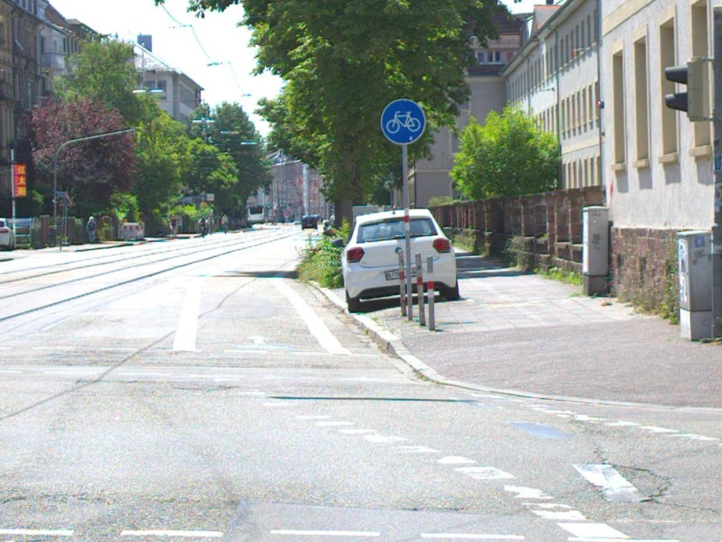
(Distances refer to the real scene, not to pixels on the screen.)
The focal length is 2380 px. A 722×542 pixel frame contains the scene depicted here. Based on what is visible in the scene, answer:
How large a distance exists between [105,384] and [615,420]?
529cm

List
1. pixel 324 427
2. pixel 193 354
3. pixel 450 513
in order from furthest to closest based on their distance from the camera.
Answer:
pixel 193 354 > pixel 324 427 > pixel 450 513

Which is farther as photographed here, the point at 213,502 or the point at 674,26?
the point at 674,26

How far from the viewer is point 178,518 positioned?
38.6ft

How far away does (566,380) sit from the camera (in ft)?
70.4

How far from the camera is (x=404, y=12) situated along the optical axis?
5098 centimetres

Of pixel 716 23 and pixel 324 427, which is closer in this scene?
pixel 324 427

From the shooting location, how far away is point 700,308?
26.6 metres

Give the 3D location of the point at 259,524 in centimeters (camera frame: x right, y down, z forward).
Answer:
(-50, 123, 1163)

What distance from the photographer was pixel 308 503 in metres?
12.4

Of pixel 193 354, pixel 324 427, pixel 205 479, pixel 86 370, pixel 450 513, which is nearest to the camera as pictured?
pixel 450 513

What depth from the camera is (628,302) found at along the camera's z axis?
32211mm

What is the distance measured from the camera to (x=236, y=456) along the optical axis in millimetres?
14621

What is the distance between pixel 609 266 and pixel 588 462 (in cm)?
2034

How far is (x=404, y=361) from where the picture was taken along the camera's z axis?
2539cm

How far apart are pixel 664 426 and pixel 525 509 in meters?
4.81

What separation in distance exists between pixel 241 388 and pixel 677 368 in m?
4.09

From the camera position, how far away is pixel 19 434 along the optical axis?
52.7 feet

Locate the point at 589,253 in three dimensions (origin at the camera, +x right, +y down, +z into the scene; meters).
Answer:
(4.05, -0.30, 42.11)

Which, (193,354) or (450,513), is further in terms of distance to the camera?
(193,354)

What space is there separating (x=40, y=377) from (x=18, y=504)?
9.76 meters

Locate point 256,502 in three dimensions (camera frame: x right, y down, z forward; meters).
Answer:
(-0.54, 1.20, 12.44)

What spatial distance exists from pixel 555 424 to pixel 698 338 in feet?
26.0
